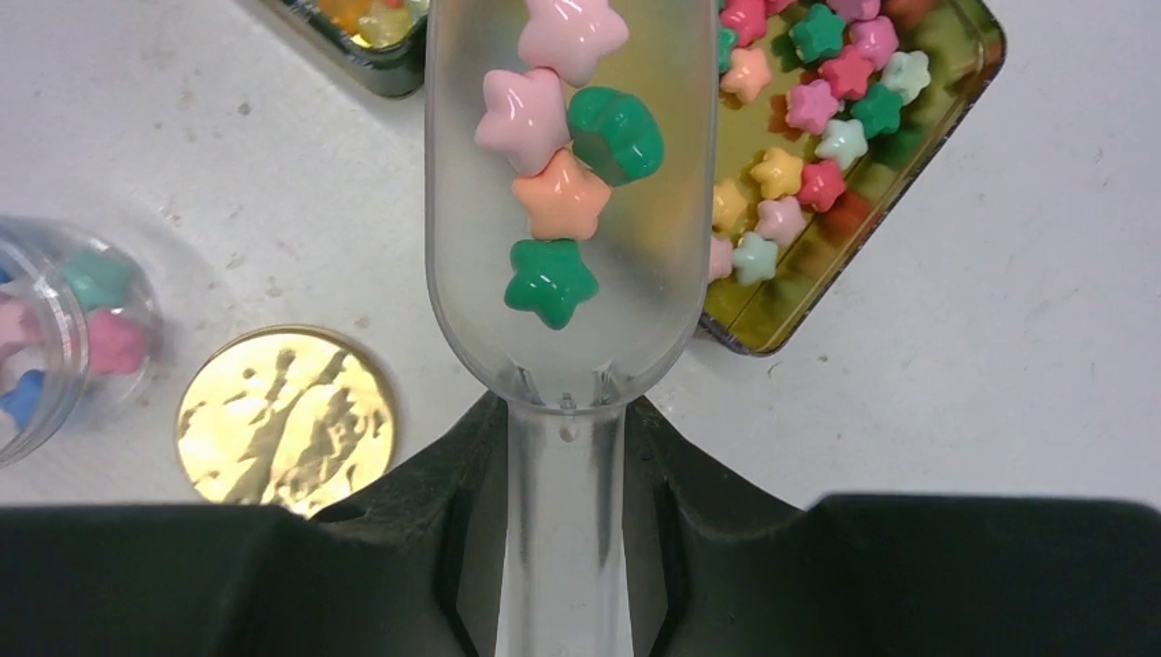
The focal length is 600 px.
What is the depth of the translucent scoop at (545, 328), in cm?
12.7
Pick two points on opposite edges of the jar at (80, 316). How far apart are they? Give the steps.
Actual size: about 7.7 cm
Edges: (80, 229), (80, 426)
Size in the image = 426 - 229 = 197 px
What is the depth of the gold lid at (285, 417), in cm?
22.7
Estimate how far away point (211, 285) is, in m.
0.235
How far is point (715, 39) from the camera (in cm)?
12.3
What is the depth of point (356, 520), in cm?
6.9
